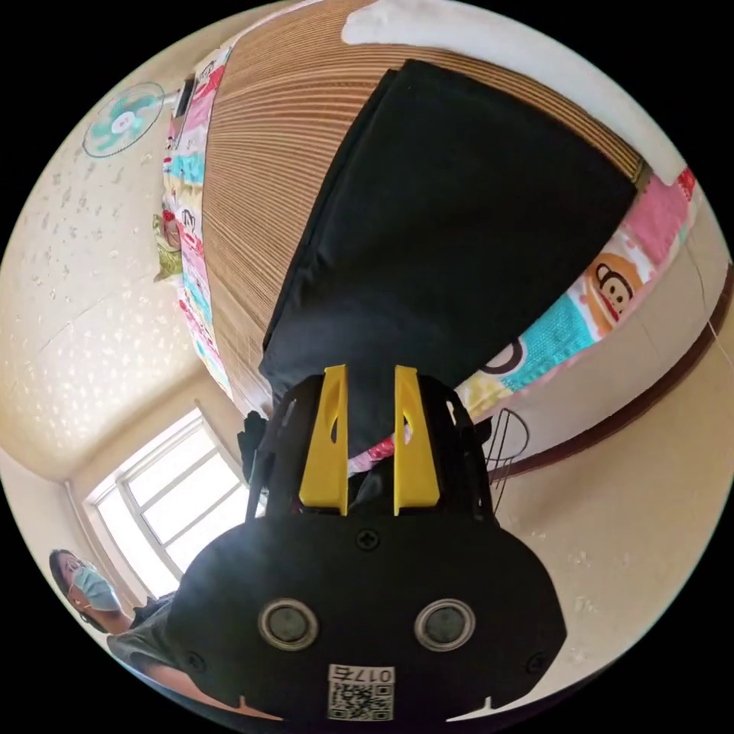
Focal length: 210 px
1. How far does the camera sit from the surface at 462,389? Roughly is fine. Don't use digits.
two hundred seventy-seven millimetres
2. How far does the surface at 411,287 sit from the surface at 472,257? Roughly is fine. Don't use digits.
eighty millimetres
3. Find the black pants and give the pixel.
459,229
